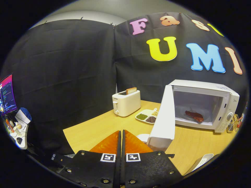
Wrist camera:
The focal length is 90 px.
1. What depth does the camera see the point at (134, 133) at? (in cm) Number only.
39.6
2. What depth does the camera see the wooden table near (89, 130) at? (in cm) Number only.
43.5
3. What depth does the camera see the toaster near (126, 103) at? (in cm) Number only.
55.3
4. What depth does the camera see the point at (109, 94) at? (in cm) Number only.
103.5
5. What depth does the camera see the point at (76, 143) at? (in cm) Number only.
30.9
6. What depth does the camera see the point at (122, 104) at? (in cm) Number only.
54.3
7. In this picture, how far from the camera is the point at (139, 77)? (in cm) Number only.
91.4
